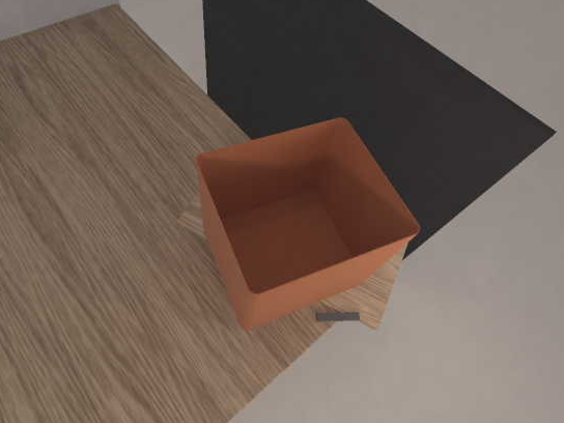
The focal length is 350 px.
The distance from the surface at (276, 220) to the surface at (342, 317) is 26.5 centimetres.
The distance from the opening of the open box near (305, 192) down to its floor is 25.3 centimetres.
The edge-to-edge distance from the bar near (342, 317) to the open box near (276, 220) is 2.1 centimetres.
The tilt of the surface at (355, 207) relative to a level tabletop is 90 degrees.
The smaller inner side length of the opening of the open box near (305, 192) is 25.8 centimetres.
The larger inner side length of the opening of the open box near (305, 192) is 29.4 centimetres.
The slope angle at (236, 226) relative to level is 0 degrees.
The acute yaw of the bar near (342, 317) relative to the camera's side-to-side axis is 4 degrees.
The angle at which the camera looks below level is 59 degrees.
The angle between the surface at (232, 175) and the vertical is 0 degrees.
